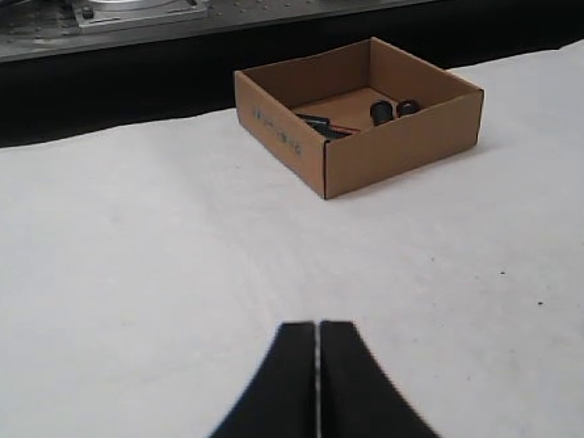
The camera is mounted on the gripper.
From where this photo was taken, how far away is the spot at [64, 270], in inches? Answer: The depth is 16.7 in.
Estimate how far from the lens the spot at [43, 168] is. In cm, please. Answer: Somewhere near 52.6 cm.
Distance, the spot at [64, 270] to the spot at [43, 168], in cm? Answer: Somewhere around 13.8 cm.
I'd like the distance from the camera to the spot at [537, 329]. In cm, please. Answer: I'd say 36.4 cm.
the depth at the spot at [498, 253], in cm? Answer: 41.9 cm, roughly.
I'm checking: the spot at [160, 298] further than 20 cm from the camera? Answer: Yes
